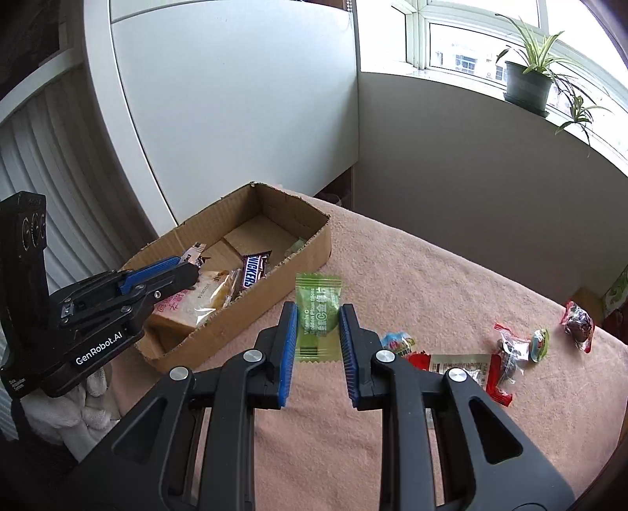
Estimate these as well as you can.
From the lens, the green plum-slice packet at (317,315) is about 119 mm away.
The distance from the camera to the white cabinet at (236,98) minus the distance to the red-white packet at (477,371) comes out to 168 mm.
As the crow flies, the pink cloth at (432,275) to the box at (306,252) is 164 mm.
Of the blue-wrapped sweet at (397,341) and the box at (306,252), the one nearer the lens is the blue-wrapped sweet.
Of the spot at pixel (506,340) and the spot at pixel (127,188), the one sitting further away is the spot at pixel (127,188).
